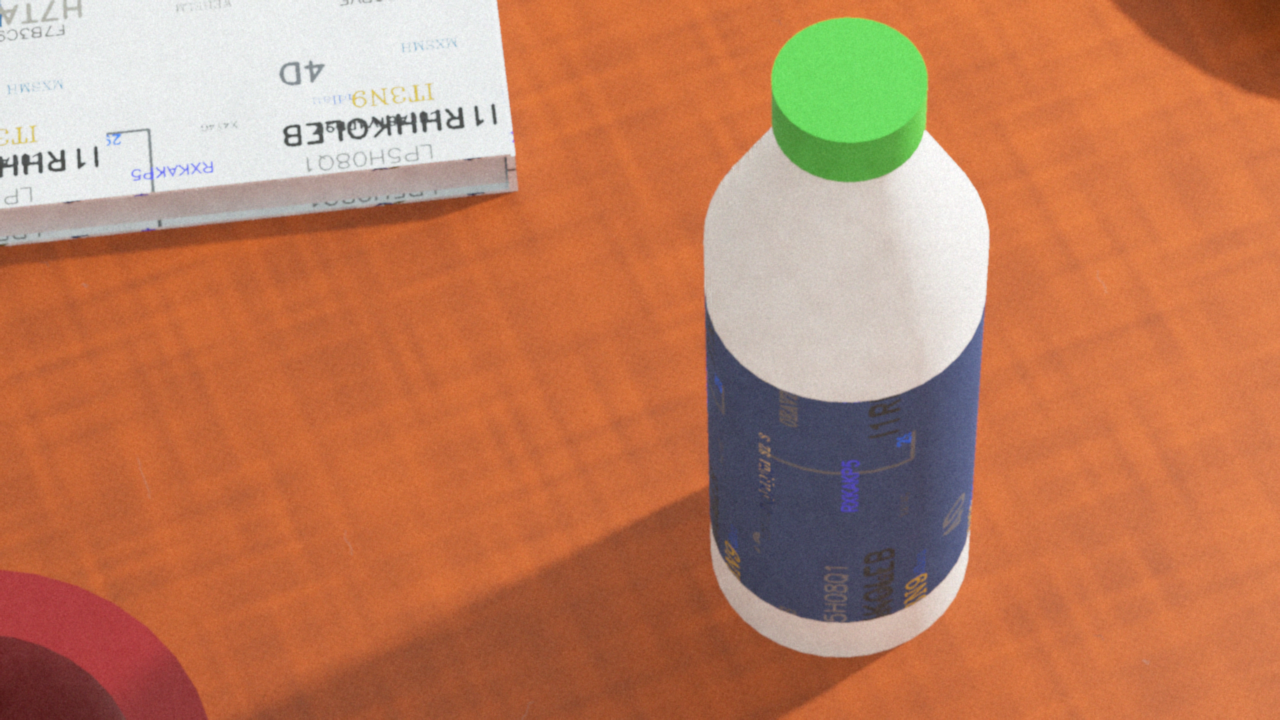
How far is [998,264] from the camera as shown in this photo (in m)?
1.06

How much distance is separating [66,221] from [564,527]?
0.471 ft

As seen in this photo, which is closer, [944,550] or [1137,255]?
[944,550]

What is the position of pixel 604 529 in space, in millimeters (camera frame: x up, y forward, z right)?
(-38, 1023, -8)

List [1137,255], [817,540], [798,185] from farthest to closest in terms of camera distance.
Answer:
[1137,255], [817,540], [798,185]

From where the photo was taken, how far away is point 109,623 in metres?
0.96

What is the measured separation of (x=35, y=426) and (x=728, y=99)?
18.3 centimetres

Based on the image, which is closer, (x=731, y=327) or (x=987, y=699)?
(x=731, y=327)

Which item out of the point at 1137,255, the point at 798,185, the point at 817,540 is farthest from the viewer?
the point at 1137,255

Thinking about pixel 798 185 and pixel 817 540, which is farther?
pixel 817 540

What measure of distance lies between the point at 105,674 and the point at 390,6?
210 millimetres

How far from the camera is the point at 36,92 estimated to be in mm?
1076

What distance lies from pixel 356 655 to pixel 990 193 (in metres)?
0.19

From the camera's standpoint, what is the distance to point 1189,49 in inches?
43.03

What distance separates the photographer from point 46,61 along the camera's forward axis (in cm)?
108.1

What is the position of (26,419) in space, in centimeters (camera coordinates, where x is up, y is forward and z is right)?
(-1.4, 104.3, -14.0)

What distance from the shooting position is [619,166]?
1078mm

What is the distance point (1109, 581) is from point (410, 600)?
155 mm

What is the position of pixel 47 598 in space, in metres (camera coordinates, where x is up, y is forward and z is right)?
(-0.050, 0.960, -0.125)

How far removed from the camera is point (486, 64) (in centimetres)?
107.7

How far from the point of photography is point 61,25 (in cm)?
108.7

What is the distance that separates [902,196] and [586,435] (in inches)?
6.64

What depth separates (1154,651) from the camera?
100.2 cm
